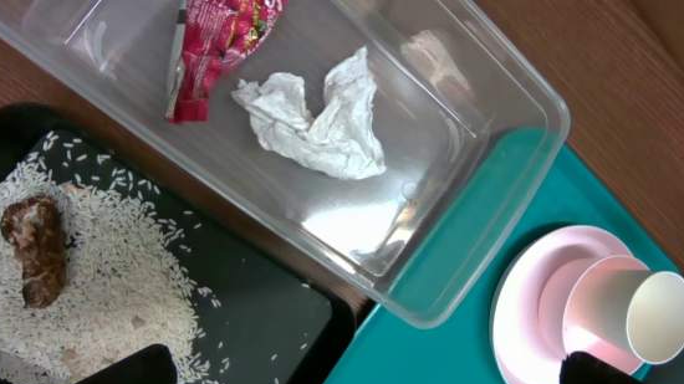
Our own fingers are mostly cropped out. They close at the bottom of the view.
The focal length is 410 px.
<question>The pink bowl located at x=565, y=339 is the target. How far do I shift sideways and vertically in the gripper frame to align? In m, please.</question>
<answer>Move 0.177 m right and 0.180 m down.</answer>
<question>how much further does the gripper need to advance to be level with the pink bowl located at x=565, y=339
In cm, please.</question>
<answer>20.9 cm in the pointing direction.</answer>
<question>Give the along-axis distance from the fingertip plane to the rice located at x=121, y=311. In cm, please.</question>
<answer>Approx. 16.3 cm.</answer>
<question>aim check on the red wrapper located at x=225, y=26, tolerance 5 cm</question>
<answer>Nope</answer>
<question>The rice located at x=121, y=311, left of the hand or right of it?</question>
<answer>It's left for the rice located at x=121, y=311.</answer>
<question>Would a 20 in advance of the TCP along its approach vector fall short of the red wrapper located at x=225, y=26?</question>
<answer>Nope</answer>
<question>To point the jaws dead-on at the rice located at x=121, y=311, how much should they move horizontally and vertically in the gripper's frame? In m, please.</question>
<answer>It's 0.180 m left and 0.113 m down in the gripper's frame.</answer>
